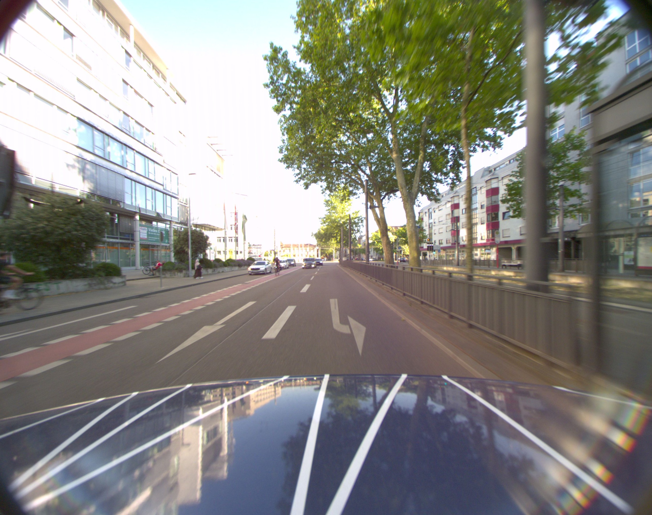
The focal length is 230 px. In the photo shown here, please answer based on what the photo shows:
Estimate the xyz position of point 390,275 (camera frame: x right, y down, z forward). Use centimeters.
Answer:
(247, 61, 898)

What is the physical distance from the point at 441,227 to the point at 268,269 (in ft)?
153

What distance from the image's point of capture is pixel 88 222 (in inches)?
431

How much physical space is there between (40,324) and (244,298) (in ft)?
19.3

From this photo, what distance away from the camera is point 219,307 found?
842cm

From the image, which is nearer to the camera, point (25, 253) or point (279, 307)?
point (279, 307)

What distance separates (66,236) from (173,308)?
6.75 metres

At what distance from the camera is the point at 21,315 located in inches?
284

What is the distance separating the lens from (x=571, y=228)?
2634 centimetres

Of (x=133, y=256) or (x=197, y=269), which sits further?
(x=133, y=256)

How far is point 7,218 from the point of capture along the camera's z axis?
6.78m

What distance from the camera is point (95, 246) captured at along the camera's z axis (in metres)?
11.1

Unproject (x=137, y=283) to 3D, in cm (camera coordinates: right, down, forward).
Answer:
(-1280, 160, 1548)

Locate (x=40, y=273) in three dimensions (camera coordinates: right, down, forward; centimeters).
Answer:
(-1201, 58, 959)

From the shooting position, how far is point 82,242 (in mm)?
10601

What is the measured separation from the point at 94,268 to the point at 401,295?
15187 millimetres

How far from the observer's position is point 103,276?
40.1 ft

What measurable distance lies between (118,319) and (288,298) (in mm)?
5405

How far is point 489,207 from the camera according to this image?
1502 inches

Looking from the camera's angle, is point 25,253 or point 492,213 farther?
point 492,213

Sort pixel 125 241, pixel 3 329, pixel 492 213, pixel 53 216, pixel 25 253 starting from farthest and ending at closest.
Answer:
1. pixel 492 213
2. pixel 125 241
3. pixel 53 216
4. pixel 25 253
5. pixel 3 329

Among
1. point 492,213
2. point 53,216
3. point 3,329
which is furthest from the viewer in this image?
point 492,213

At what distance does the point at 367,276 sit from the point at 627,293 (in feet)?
35.9
